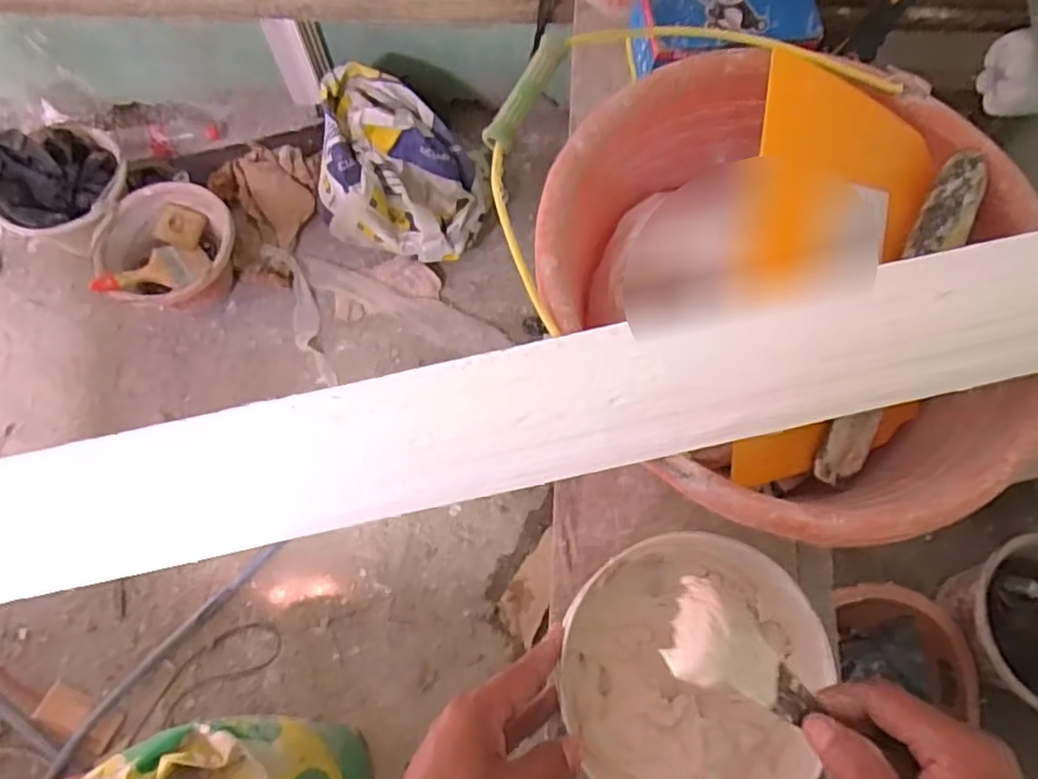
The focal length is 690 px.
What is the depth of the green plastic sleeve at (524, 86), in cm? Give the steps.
Opposite edges: (563, 31), (491, 148)
Physical span ≈ 7.8 cm
Span in pixels = sqrt((563 - 491)^2 + (148 - 31)^2) = 137 px
Distance = focal length * physical span / span in pixels = 690 * 7.8 / 137 = 39.3 cm
